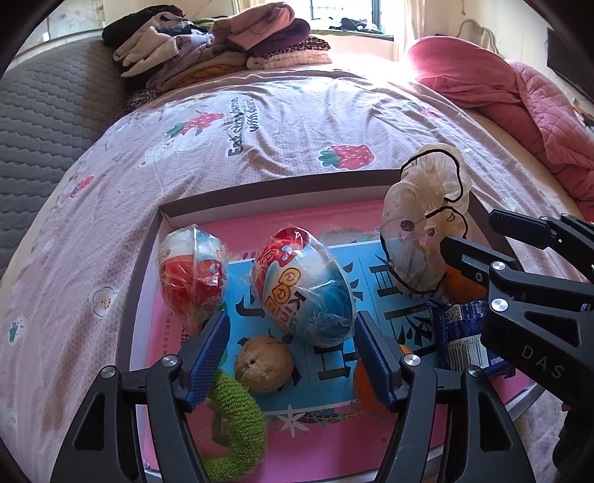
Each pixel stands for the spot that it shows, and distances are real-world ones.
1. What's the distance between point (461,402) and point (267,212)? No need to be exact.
~198 mm
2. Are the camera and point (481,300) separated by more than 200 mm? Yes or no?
no
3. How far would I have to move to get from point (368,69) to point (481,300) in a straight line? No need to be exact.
~864 mm
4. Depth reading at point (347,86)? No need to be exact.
~416 mm
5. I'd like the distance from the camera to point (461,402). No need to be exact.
~51 mm
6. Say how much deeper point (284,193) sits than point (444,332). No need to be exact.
~89 mm
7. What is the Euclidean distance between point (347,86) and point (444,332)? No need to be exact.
~533 mm
